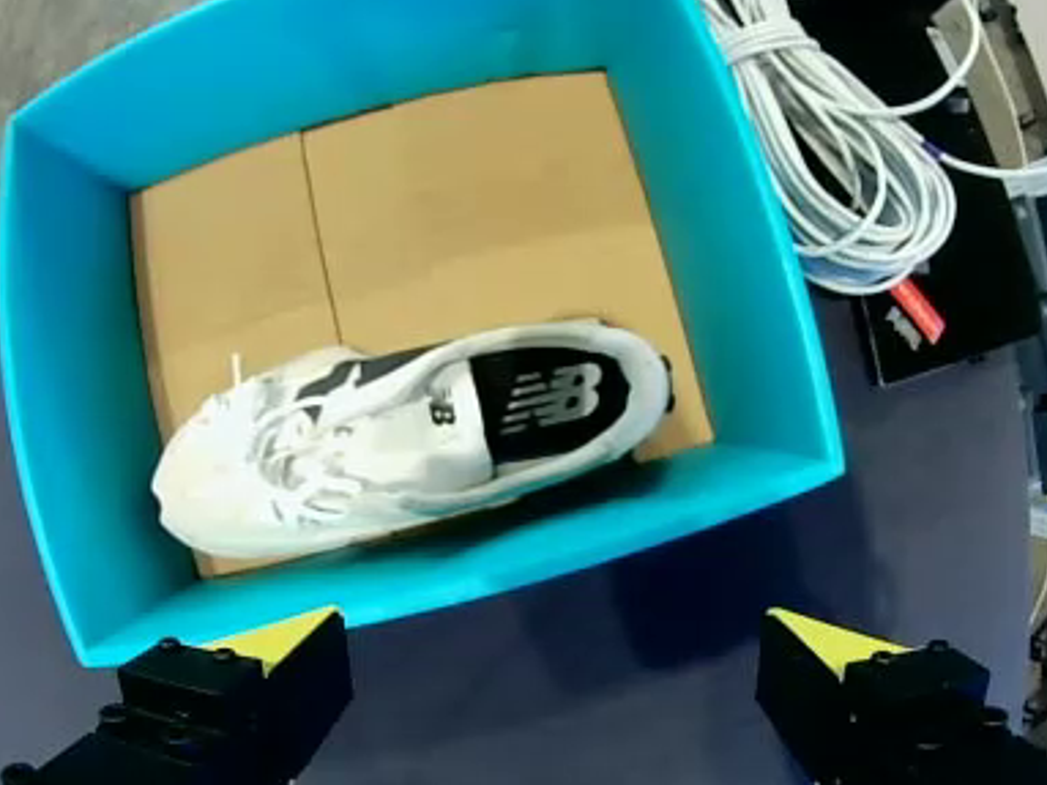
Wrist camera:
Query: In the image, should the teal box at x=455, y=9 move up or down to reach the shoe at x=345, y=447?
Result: down
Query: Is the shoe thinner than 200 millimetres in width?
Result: yep
